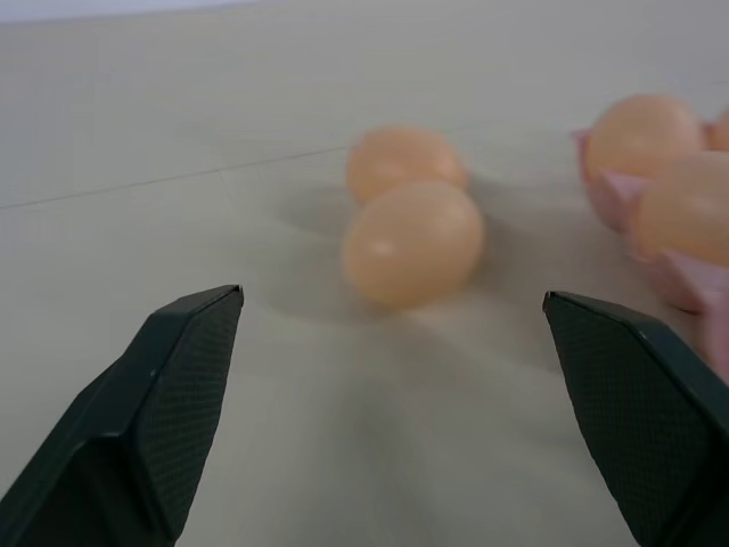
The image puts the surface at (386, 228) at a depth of 14.2 cm.
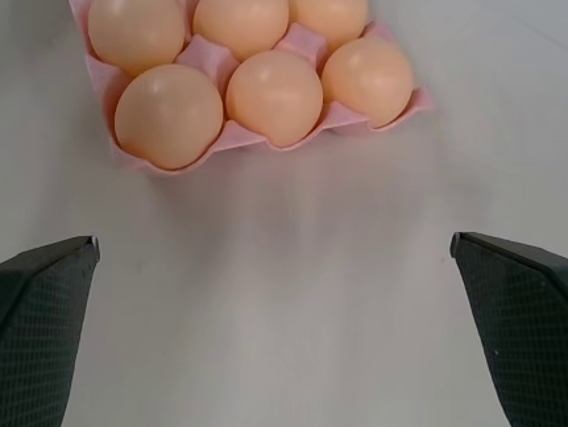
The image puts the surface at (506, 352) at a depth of 8.5 cm.
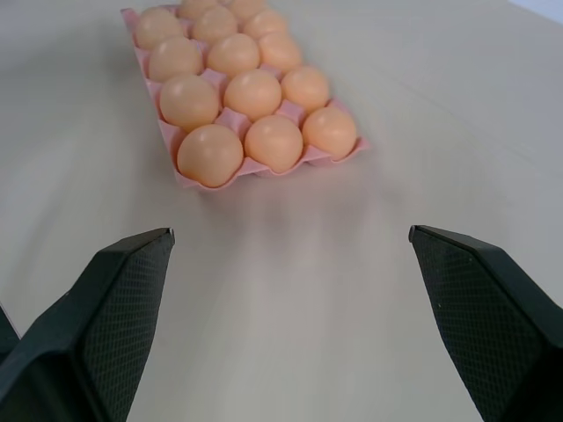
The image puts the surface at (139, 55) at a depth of 25.8 cm.
